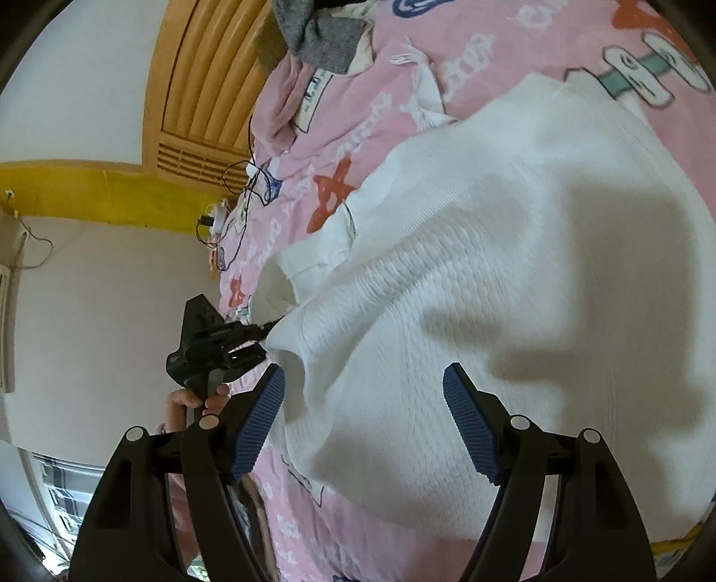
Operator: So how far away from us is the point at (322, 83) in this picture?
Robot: 35.6cm.
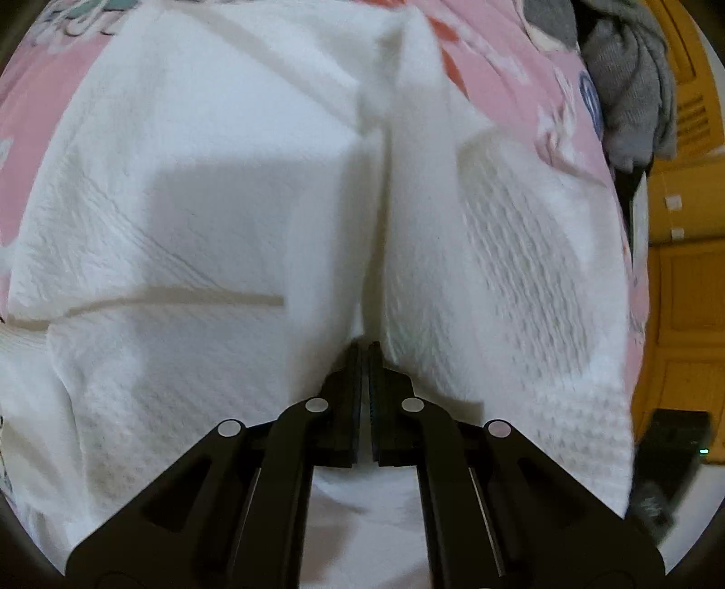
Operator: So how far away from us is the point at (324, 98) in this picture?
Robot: 12.0cm.
